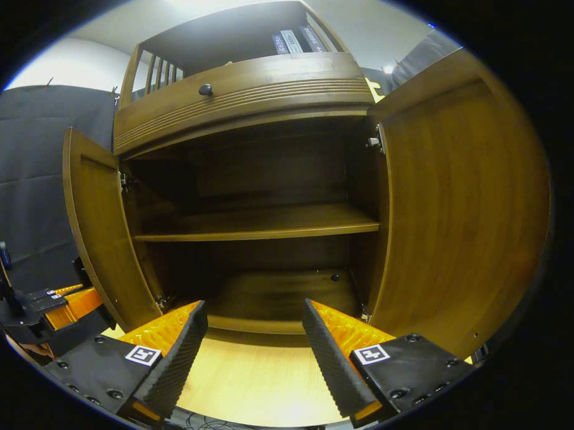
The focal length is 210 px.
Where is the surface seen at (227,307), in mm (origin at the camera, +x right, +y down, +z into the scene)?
(-172, 322, 530)

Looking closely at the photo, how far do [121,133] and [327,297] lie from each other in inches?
30.35

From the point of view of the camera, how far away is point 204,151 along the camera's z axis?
0.661m

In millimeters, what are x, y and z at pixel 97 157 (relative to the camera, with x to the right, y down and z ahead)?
(-382, -143, 254)

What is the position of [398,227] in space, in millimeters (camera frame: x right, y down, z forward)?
(170, 20, 269)

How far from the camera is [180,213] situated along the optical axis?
606 mm

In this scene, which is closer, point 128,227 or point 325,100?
point 325,100

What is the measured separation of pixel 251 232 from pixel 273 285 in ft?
1.310

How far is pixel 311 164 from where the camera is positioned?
2.107 feet

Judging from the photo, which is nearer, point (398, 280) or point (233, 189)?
point (398, 280)

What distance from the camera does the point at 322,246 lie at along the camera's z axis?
0.740 meters

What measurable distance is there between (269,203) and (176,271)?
1.366ft

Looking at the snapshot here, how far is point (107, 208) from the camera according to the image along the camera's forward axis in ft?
1.015

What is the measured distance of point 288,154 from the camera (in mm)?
641

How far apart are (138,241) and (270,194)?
1.486 feet

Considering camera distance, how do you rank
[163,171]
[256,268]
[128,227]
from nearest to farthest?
1. [128,227]
2. [163,171]
3. [256,268]

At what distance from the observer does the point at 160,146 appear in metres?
0.333

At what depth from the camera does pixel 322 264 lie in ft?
2.484

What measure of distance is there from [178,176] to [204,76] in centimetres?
43.3

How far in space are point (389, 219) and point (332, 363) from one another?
267 millimetres

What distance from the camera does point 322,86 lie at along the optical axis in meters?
0.270

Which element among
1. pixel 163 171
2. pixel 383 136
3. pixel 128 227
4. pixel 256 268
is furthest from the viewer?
pixel 256 268

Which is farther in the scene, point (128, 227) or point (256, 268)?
point (256, 268)
